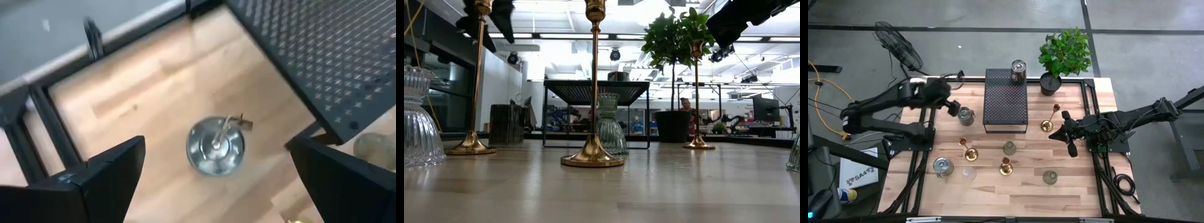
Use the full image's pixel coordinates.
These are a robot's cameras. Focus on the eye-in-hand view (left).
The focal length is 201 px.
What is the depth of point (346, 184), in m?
0.069
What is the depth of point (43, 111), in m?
0.350
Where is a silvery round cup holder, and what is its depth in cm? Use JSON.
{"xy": [215, 146], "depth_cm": 30.6}
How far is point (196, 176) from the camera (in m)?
0.373
